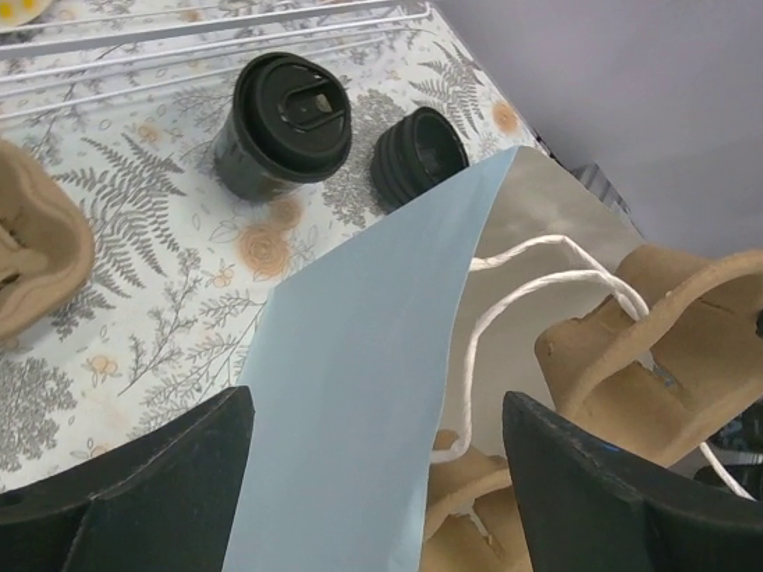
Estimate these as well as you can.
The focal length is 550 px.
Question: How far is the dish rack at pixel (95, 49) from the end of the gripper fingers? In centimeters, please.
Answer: About 40 centimetres.

